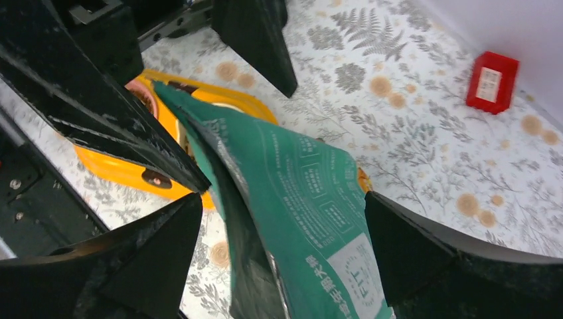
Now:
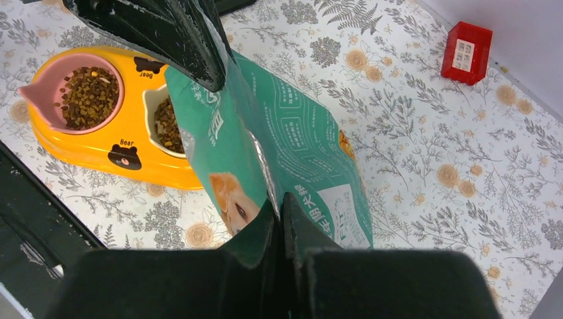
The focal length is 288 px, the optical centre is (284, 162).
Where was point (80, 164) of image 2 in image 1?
[114, 180]
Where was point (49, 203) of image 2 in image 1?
[86, 215]
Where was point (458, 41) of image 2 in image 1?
[483, 69]
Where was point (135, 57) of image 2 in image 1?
[169, 81]
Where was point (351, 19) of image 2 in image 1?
[377, 45]
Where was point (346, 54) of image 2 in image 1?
[370, 81]
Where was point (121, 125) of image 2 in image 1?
hidden
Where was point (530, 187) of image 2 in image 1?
[552, 219]
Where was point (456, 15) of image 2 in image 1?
[483, 43]
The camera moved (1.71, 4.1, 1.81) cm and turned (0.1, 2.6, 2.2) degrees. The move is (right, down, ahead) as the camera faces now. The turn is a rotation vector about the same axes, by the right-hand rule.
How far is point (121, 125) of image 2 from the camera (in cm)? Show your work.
Match in image 1: hidden, so can't triangulate
Estimated depth ~ 43.3 cm
